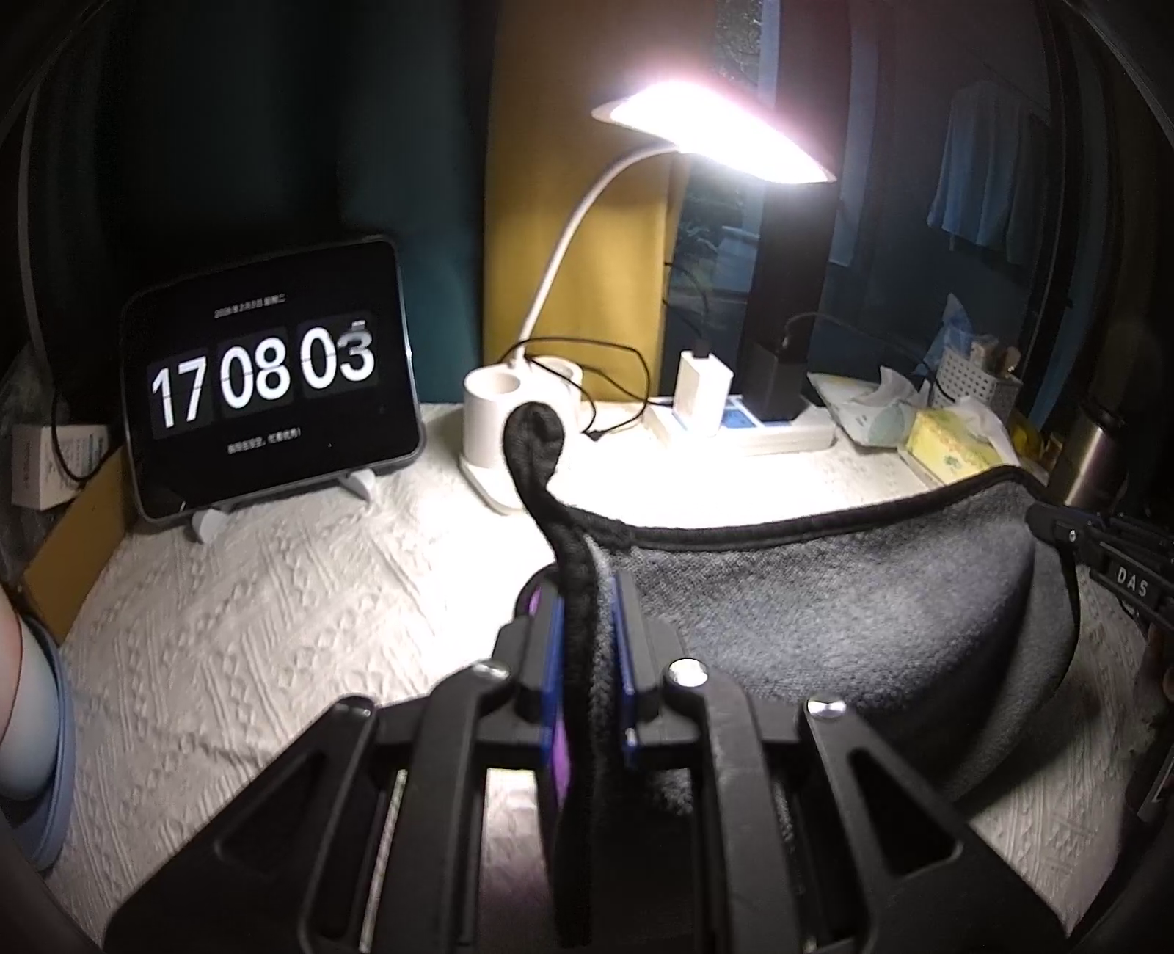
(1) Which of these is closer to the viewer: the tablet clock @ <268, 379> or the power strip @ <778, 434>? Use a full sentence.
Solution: Looking at the tablet clock @ <268, 379> and the power strip @ <778, 434>, the camera sits closer to the tablet clock.
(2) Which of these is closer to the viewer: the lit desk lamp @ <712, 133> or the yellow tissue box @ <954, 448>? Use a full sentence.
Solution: Looking at the lit desk lamp @ <712, 133> and the yellow tissue box @ <954, 448>, the camera sits closer to the lit desk lamp.
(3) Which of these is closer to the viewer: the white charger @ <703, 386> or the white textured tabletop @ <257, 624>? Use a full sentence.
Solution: Looking at the white charger @ <703, 386> and the white textured tabletop @ <257, 624>, the camera sits closer to the white textured tabletop.
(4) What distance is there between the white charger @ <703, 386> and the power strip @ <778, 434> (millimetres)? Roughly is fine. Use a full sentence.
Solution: Measured in 3D, the distance from the white charger @ <703, 386> to the power strip @ <778, 434> is 104mm.
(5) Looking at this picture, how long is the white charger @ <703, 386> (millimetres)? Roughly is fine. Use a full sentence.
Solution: The real-world length of the white charger @ <703, 386> comes to approximately 71mm.
